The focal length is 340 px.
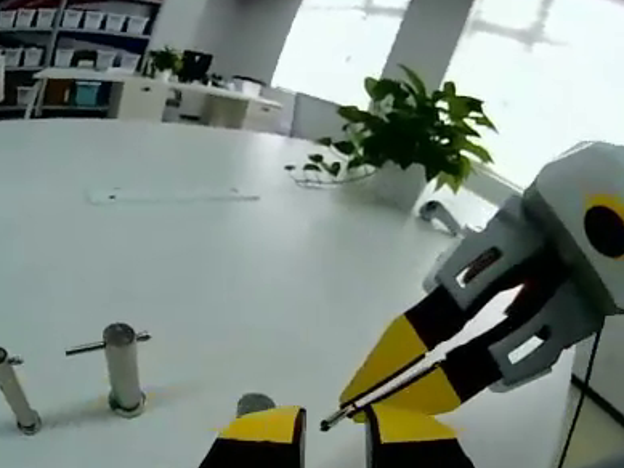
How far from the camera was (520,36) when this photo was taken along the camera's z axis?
195.9 centimetres

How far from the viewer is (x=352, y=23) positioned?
318.0 centimetres

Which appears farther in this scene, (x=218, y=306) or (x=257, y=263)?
(x=257, y=263)

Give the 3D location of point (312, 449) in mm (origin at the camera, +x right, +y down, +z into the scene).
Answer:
(-1, 144, 196)

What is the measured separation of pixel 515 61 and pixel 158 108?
280.8 cm

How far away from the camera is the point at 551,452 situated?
0.742ft

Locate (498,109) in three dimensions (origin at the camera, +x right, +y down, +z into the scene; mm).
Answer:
(1383, -968, 2175)

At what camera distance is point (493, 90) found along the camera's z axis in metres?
2.19

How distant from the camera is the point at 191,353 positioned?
9.55 inches

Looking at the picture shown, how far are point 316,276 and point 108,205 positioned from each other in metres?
0.30

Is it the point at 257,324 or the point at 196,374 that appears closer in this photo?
the point at 196,374

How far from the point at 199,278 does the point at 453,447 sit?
12.00 inches

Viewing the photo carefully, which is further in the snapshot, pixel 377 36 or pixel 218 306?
pixel 377 36

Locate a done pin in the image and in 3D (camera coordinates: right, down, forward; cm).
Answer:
[124, 367], at (-10.6, 7.2, 15.9)

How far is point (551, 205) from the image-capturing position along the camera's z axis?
0.389 feet

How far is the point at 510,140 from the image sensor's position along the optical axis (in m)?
2.12

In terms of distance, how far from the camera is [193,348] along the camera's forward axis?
0.812ft

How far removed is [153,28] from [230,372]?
5.18 metres
